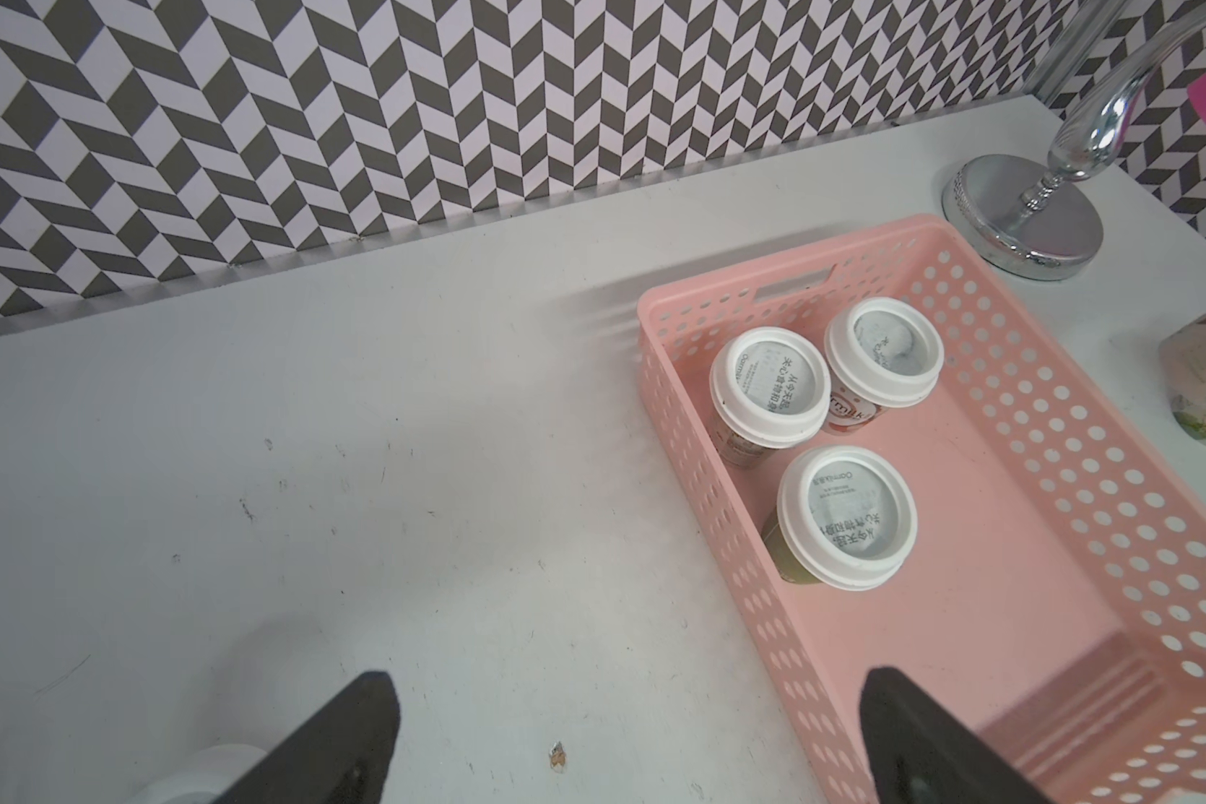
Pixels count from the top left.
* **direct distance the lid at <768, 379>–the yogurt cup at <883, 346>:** 9.3 centimeters
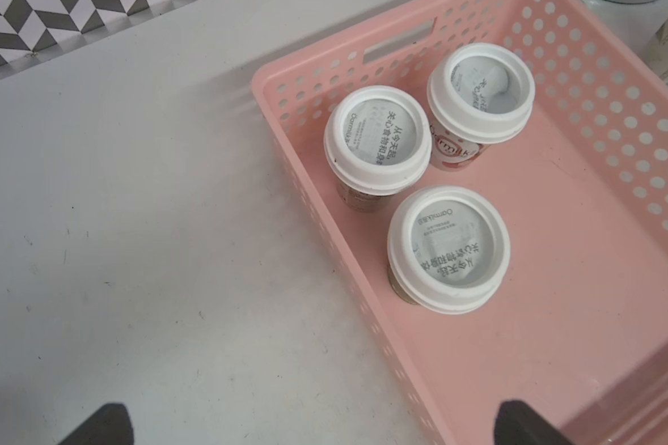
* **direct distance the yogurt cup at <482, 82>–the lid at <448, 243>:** 12.6 centimeters
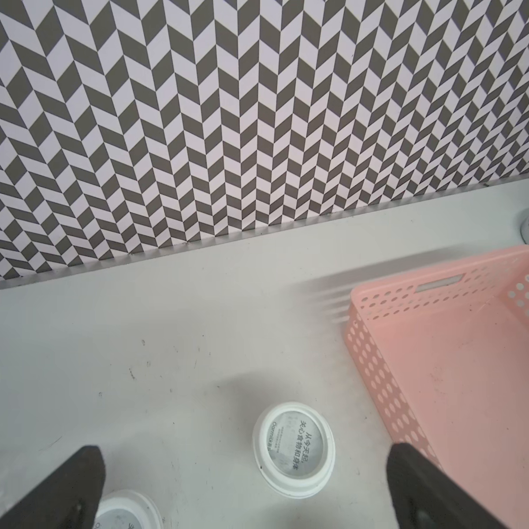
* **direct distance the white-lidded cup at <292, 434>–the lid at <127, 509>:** 14.6 centimeters
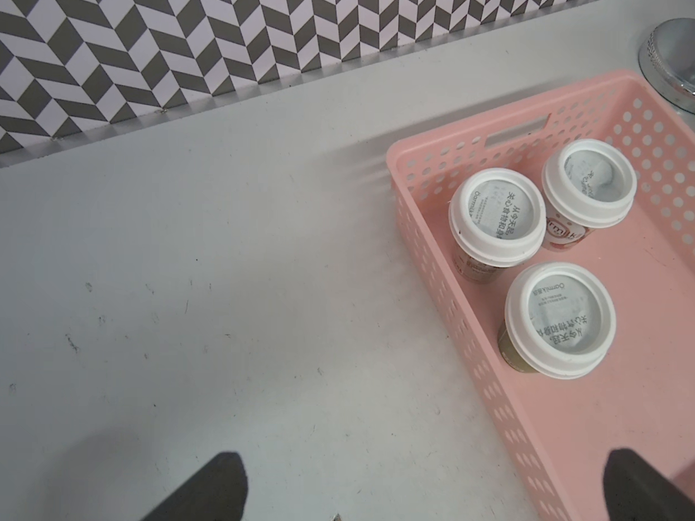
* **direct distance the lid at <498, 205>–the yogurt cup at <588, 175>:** 8.9 centimeters
